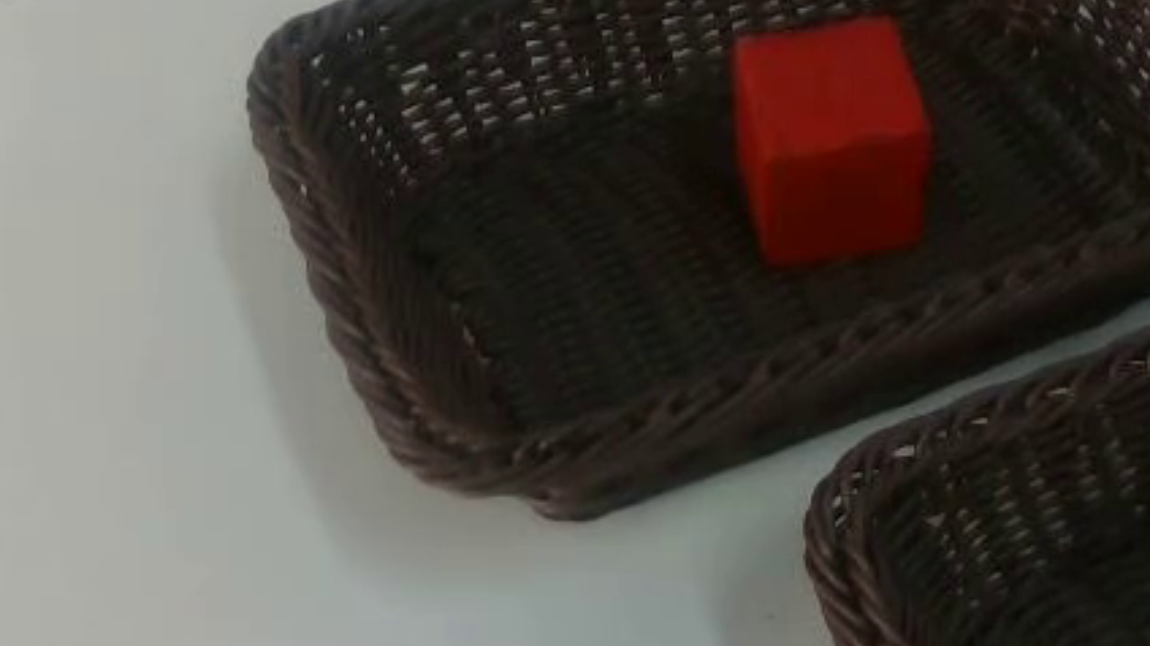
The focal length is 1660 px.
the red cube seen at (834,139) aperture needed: 0.058 m
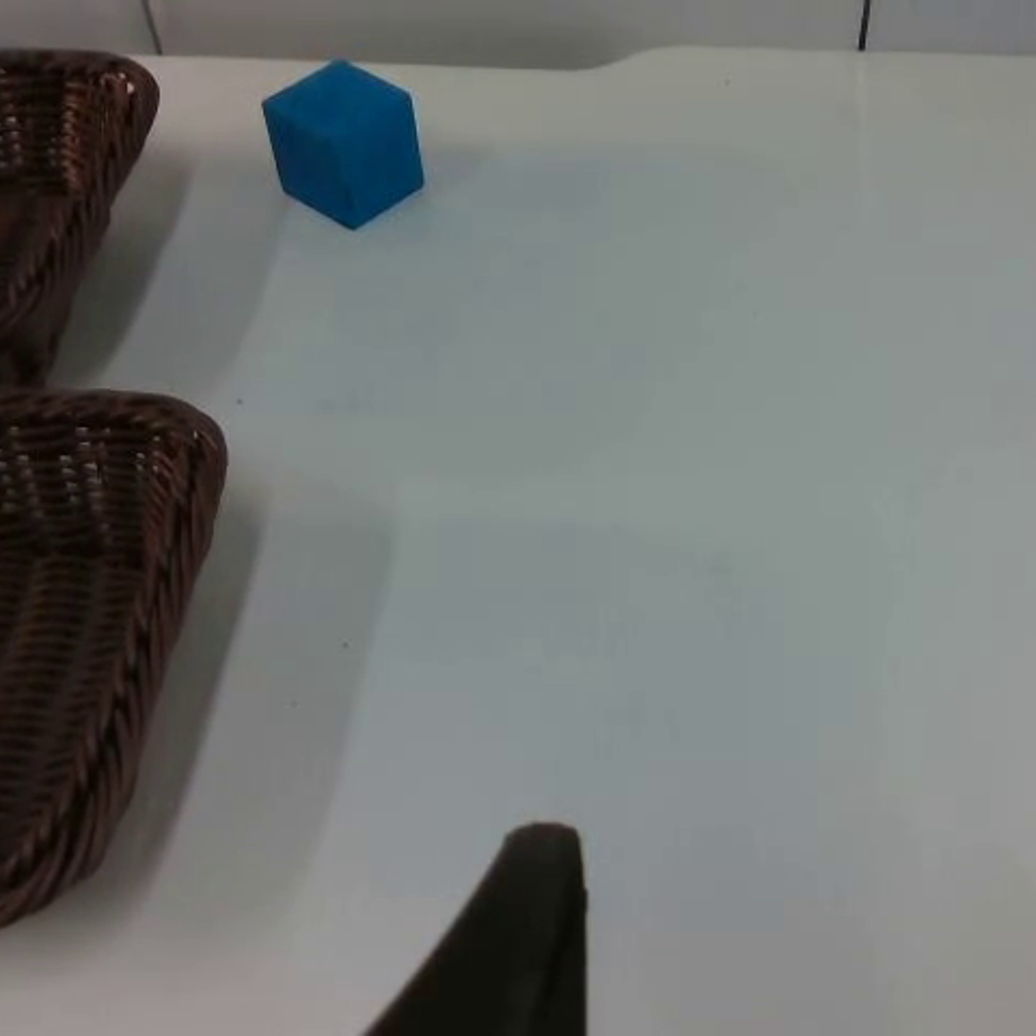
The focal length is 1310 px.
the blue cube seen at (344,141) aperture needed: 0.074 m
